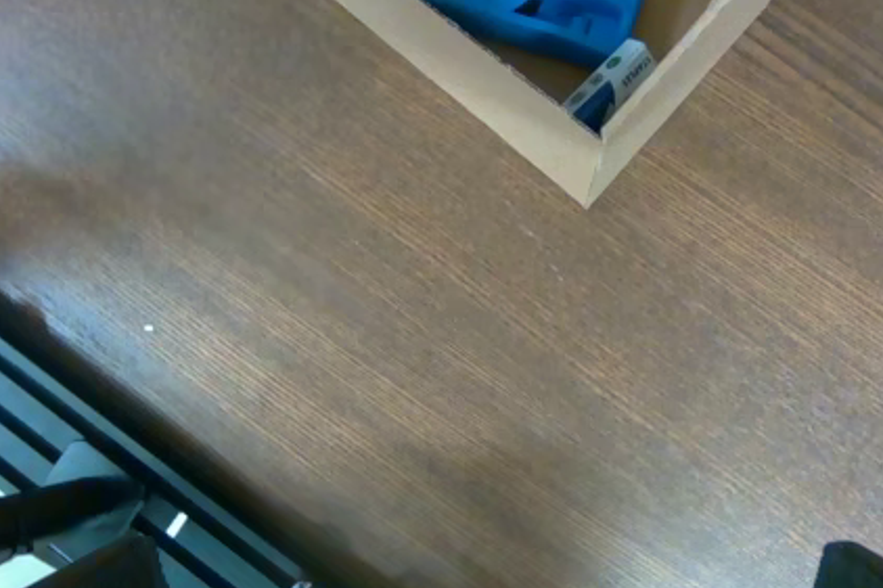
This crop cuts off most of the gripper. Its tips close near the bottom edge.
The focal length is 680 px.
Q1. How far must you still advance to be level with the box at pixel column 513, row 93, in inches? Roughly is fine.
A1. 8 in.

